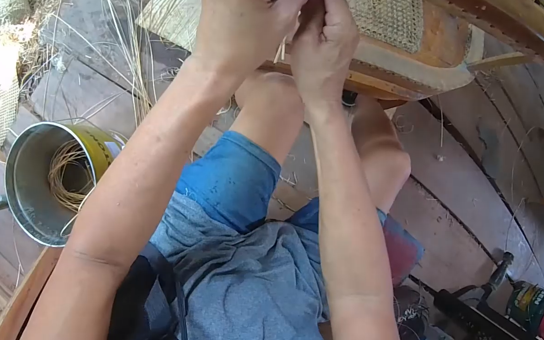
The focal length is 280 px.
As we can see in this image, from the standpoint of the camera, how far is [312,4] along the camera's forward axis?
234 mm

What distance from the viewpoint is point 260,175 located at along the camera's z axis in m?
0.417

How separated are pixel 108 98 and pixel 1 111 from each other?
787mm

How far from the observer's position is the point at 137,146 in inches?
8.76

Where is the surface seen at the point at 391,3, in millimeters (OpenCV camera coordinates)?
(266, -345, 483)

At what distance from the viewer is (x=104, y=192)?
22.0 centimetres

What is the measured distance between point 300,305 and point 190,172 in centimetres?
27.4

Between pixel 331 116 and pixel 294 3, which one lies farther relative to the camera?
pixel 331 116

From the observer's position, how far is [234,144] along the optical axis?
0.413 metres

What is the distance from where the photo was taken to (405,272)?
0.986m

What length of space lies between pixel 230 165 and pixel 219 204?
0.061 m

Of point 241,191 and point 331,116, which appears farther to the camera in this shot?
point 241,191

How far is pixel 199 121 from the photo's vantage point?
8.86 inches

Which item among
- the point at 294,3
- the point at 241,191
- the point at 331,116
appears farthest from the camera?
the point at 241,191

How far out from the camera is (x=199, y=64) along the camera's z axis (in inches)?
8.60

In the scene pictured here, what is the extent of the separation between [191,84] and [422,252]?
3.604ft

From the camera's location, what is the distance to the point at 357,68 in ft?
1.274

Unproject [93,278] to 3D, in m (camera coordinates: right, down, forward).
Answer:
(-0.149, 0.095, 0.192)

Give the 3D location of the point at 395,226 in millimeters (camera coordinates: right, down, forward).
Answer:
(458, 201, 947)

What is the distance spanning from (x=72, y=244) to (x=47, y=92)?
880mm

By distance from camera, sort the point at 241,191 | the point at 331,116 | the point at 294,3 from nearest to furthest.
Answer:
the point at 294,3, the point at 331,116, the point at 241,191

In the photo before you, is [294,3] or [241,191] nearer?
[294,3]

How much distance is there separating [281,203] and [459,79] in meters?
0.649
